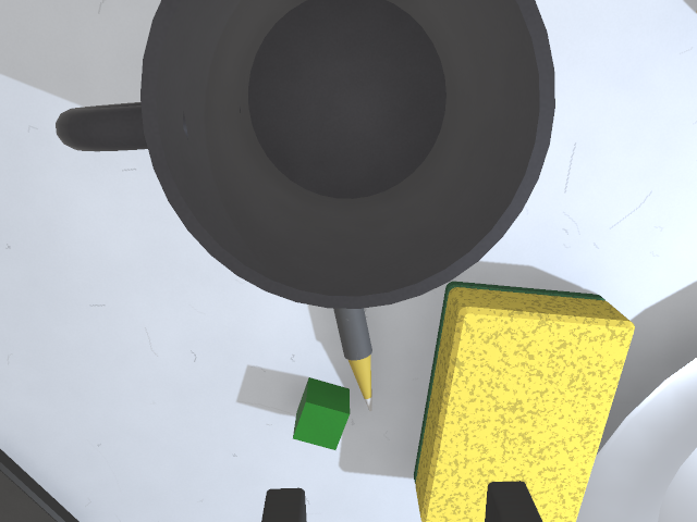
my fingertips and the marker at (356,347), less than 6.7 cm apart? (yes/no)
No

Approach-axis distance from fingertips to the sponge at (517,398), please.
I'd say 8.7 cm.

Please say whether the block at (321,413) lies to the right of the robot's hand. (yes/no)
No

